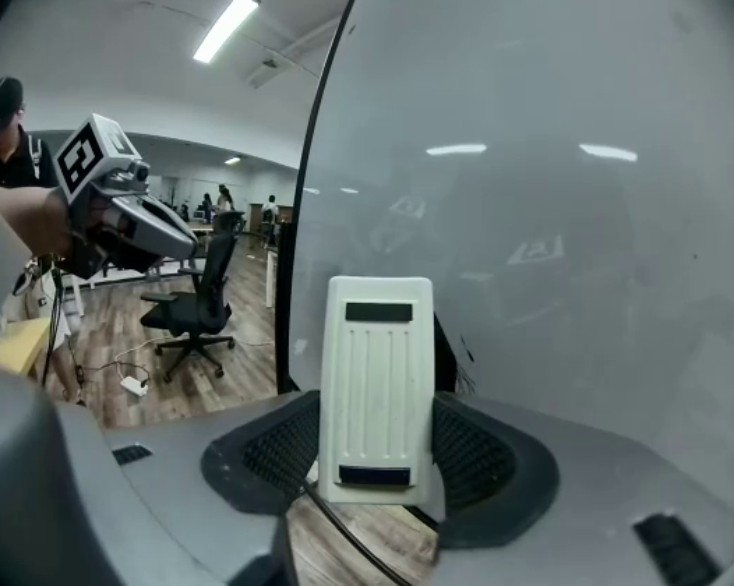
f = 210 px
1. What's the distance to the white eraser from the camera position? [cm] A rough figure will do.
It's about 9 cm away.
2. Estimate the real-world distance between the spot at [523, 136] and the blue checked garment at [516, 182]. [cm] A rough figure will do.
This photo doesn't show any blue checked garment.
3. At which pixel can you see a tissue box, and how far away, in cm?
I can't answer that: there isn't a tissue box in the photo.
